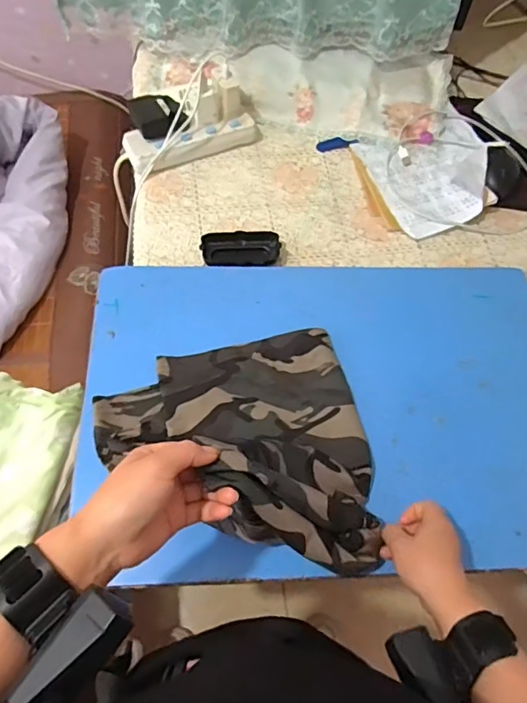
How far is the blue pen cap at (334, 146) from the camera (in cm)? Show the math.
Edges: (315, 149), (358, 140)
True size ≈ 7.2 cm
Size in the image = √((358 - 315)² + (149 - 140)²) = 44 px
Focal length ≈ 510 px
Distance from the camera = focal length · true size / size in the image = 510 · 7.2 / 44 = 83.5 cm
